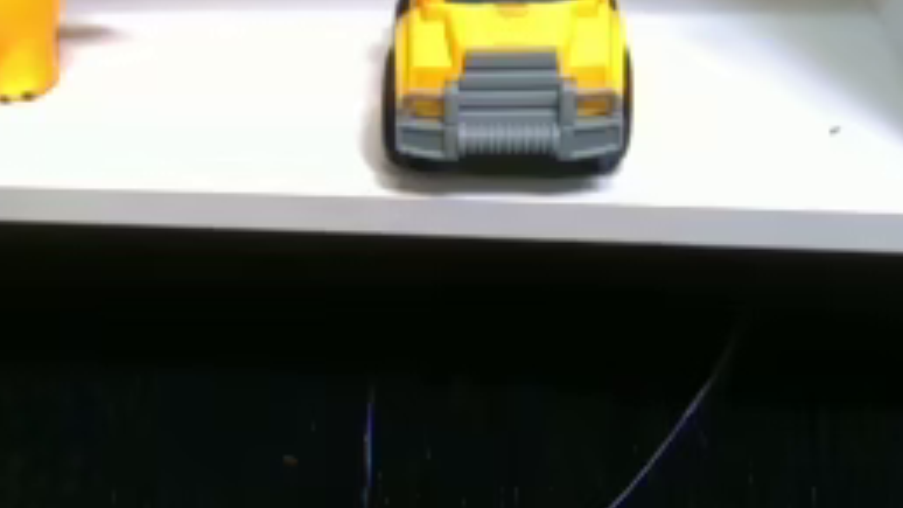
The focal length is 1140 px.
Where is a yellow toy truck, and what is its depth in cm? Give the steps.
Pixel: (509, 92)
Endpoints: (399, 2), (616, 7)
Size in pixels = √((616 - 399)² + (7 - 2)²) = 217 px
Real size ≈ 5.3 cm
Depth = focal length × real size / size in pixels = 1140 × 5.3 / 217 = 27.8 cm
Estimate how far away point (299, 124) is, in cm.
33.7
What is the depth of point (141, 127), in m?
0.343
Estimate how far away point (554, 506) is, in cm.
32.5
